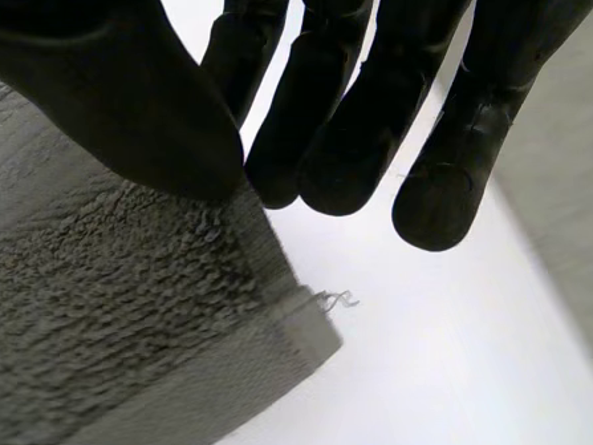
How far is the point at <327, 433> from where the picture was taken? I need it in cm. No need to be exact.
38 cm

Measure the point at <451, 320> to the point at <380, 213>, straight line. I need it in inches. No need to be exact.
5 in

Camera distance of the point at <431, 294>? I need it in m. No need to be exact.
0.50 m

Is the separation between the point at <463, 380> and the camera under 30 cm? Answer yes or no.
no

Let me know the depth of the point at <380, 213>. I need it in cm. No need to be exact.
49 cm

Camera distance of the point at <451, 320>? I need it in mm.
500 mm

